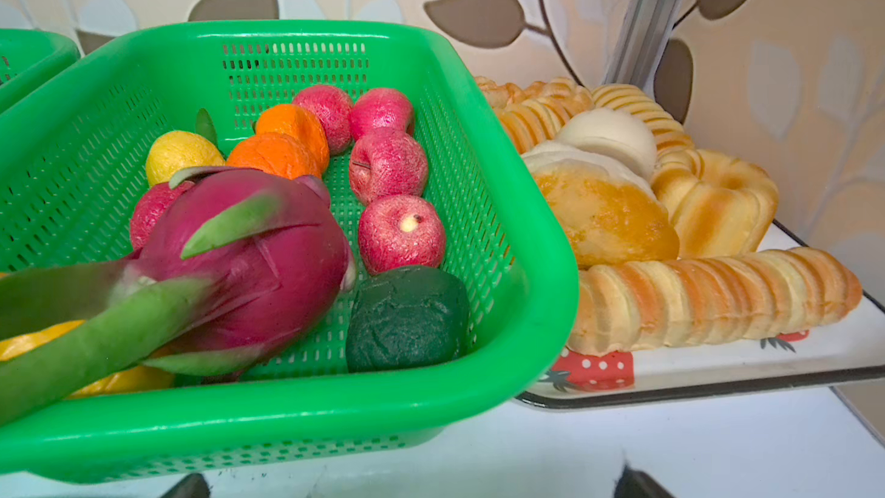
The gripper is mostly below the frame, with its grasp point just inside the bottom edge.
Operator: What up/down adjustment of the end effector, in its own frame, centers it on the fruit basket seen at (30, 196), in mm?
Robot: Move 24mm up.
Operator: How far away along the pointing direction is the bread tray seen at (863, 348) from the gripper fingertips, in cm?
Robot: The bread tray seen at (863, 348): 12.5cm.
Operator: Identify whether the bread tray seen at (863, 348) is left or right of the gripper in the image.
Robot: Right, as far as I can tell.
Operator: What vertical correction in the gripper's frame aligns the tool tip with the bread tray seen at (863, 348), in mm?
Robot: The gripper should go 58mm down.
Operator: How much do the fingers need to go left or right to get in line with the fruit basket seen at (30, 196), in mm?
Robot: About 192mm left.
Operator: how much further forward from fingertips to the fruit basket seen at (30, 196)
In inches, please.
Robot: Close to 5.5in.
